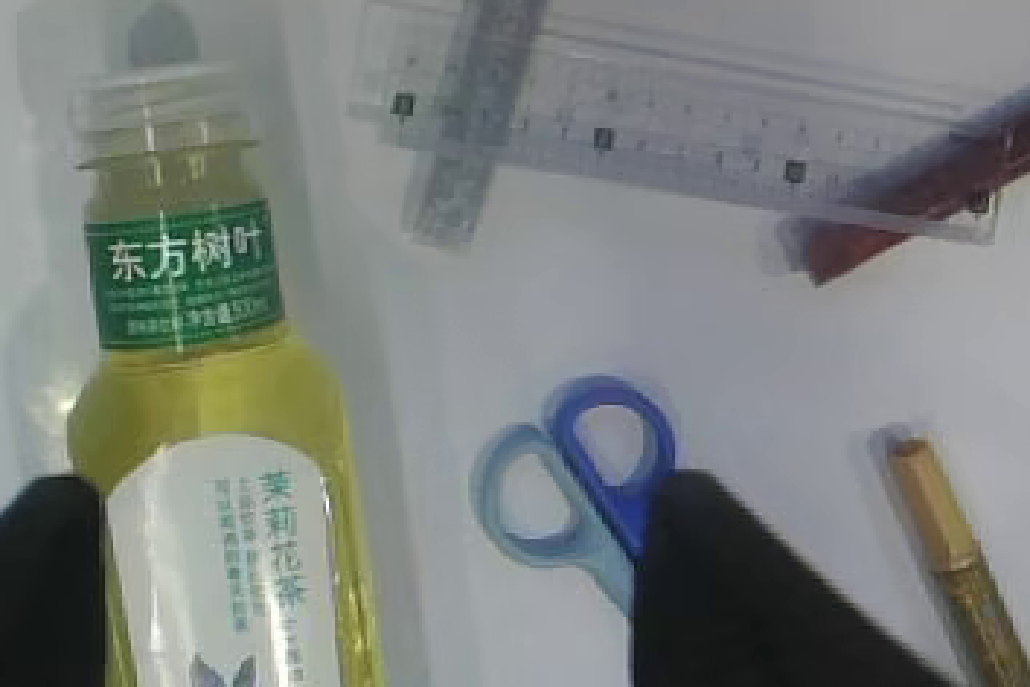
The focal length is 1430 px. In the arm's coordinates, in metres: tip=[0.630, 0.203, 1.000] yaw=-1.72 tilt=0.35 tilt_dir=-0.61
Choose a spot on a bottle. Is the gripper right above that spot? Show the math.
Bottle: pixel (210, 420)
Spot straight below the gripper: (219, 305)
Error right in the image ≈ -0.003 m
Error up in the image ≈ -0.022 m
Image right, in the arm's axes = (cos(yaw), sin(yaw)) = (cos(-1.72), sin(-1.72)) = (-0.149, -0.989)
Image up, in the arm's axes = (-sin(yaw), cos(yaw)) = (0.989, -0.149)
Move = error right × image right + error up × image up = -0.003 × (-0.149, -0.989) + (-0.022) × (0.989, -0.149) = (-0.021, 0.006) m
Goal = tip + move = (0.630, 0.203) + (-0.021, 0.006) = (0.609, 0.209) m
Distance to move = √((-0.021)² + 0.006²) = 0.022 m
Lined up (within 0.02 m)? 0.022 ≥ 0.02, so no
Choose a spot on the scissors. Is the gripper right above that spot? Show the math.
Scissors: pixel (606, 537)
Spot straight below the gripper: (219, 305)
Error right in the image ≈ 0.100 m
Error up in the image ≈ -0.065 m
Image right, in the arm's axes = (cos(yaw), sin(yaw)) = (cos(-1.72), sin(-1.72)) = (-0.149, -0.989)
Image up, in the arm's axes = (-sin(yaw), cos(yaw)) = (0.989, -0.149)
Move = error right × image right + error up × image up = 0.100 × (-0.149, -0.989) + (-0.065) × (0.989, -0.149) = (-0.079, -0.089) m
Goal = tip + move = (0.630, 0.203) + (-0.079, -0.089) = (0.551, 0.114) m
Distance to move = √((-0.079)² + (-0.089)²) = 0.119 m
Lined up (within 0.02 m)? 0.119 ≥ 0.02, so no
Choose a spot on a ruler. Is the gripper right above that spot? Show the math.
Ruler: pixel (624, 106)
Spot straight below the gripper: (219, 305)
Error right in the image ≈ 0.105 m
Error up in the image ≈ 0.043 m
Image right, in the arm's axes = (cos(yaw), sin(yaw)) = (cos(-1.72), sin(-1.72)) = (-0.149, -0.989)
Image up, in the arm's axes = (-sin(yaw), cos(yaw)) = (0.989, -0.149)
Move = error right × image right + error up × image up = 0.105 × (-0.149, -0.989) + 0.043 × (0.989, -0.149) = (0.027, -0.110) m
Goal = tip + move = (0.630, 0.203) + (0.027, -0.110) = (0.657, 0.093) m
Distance to move = √(0.027² + (-0.110)²) = 0.113 m
Lined up (within 0.02 m)? 0.113 ≥ 0.02, so no
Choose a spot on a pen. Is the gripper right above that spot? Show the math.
Pen: pixel (973, 601)
Spot straight below the gripper: (219, 305)
Error right in the image ≈ 0.195 m
Error up in the image ≈ -0.083 m
Image right, in the arm's axes = (cos(yaw), sin(yaw)) = (cos(-1.72), sin(-1.72)) = (-0.149, -0.989)
Image up, in the arm's axes = (-sin(yaw), cos(yaw)) = (0.989, -0.149)
Move = error right × image right + error up × image up = 0.195 × (-0.149, -0.989) + (-0.083) × (0.989, -0.149) = (-0.111, -0.180) m
Goal = tip + move = (0.630, 0.203) + (-0.111, -0.180) = (0.519, 0.023) m
Distance to move = √((-0.111)² + (-0.180)²) = 0.211 m
Lined up (within 0.02 m)? 0.211 ≥ 0.02, so no
